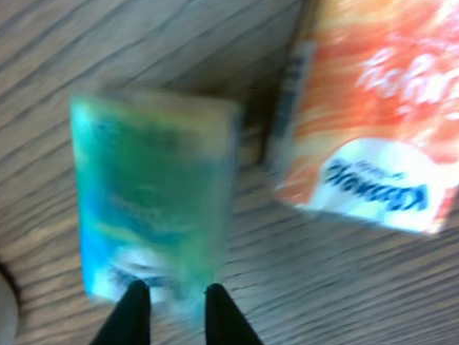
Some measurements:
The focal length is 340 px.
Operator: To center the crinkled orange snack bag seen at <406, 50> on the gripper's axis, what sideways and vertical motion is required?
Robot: right: 5.8 centimetres / up: 6.4 centimetres
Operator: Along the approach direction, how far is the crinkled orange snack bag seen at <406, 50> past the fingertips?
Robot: 2.3 centimetres
